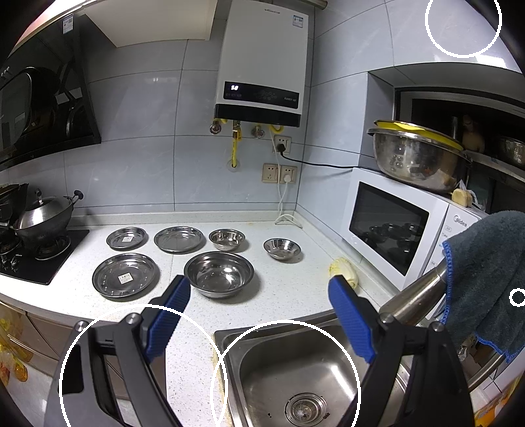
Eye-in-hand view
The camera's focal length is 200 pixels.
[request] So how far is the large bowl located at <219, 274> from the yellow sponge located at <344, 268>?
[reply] 39 centimeters.
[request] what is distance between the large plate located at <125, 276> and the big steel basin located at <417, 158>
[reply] 85 centimeters.
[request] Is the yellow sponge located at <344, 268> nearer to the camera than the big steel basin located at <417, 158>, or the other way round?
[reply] The big steel basin.
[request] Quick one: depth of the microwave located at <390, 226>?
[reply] 43 centimeters.
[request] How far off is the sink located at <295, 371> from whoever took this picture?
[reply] 35 centimeters.
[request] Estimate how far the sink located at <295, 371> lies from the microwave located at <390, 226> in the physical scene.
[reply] 42 centimeters.
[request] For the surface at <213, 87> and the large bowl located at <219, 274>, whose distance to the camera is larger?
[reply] The surface at <213, 87>.
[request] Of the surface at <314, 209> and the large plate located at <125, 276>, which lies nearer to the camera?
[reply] The large plate located at <125, 276>.
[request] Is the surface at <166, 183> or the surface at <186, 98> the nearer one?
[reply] The surface at <186, 98>.
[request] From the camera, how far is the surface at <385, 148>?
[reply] 39 centimeters.
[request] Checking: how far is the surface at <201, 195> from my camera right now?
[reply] 87 centimeters.
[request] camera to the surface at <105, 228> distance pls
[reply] 74 centimeters.
